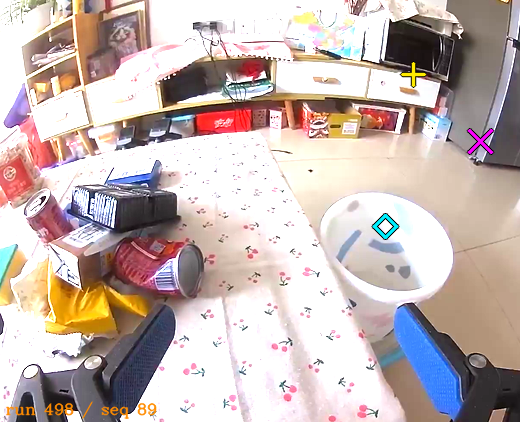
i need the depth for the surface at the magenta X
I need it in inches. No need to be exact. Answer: ~42 inches
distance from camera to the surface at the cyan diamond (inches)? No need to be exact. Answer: ~16 inches
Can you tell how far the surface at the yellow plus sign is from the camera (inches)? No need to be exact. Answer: ~43 inches
